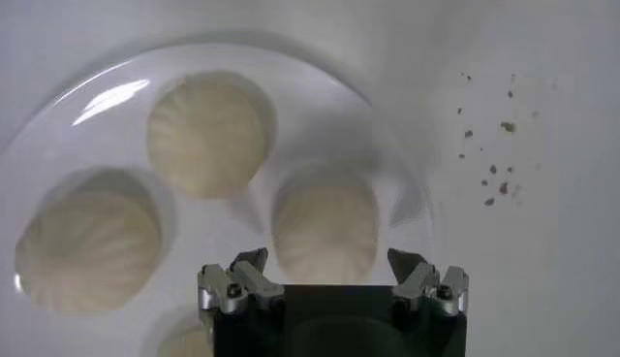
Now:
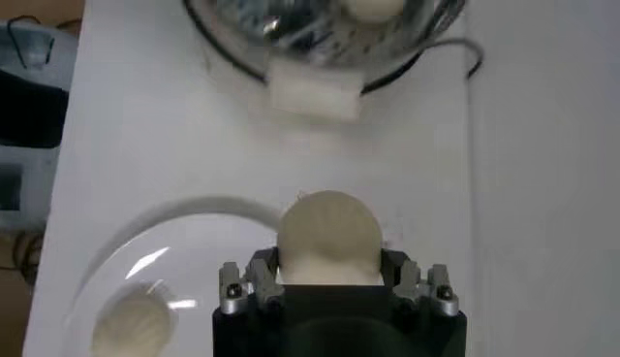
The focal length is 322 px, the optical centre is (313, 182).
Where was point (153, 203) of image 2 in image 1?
[126, 38]
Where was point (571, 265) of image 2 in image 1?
out of view
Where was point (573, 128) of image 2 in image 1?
out of view
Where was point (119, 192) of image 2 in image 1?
[64, 15]
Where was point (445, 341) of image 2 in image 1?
on the gripper
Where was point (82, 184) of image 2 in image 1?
out of view
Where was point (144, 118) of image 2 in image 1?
out of view
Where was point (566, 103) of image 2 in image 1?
out of view
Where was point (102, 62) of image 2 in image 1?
out of view
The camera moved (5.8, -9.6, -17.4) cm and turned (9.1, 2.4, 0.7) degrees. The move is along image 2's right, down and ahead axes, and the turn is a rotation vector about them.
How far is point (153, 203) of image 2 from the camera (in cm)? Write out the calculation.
Match in image 1: (126, 38)
Lens distortion: small
With the camera's turn undone = (126, 38) rotated by (-9.1, -2.4, -0.7) degrees = (117, 95)
Disparity in y = 95 − 203 = -108 px
Pixels from centre = 95 − 182 = -87 px
Depth = (focal length × move down − pixels from centre × move ahead) / disparity = (322 × (-9.6) − (-87) × (-17.4)) / (-108) = (-3091.2 − 1513.8) / (-108) = -4605 / (-108) = 42.6 cm
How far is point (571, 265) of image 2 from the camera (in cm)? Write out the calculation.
Match in image 1: out of view, so can't triangulate
Depth by eye ≈ 36.7 cm
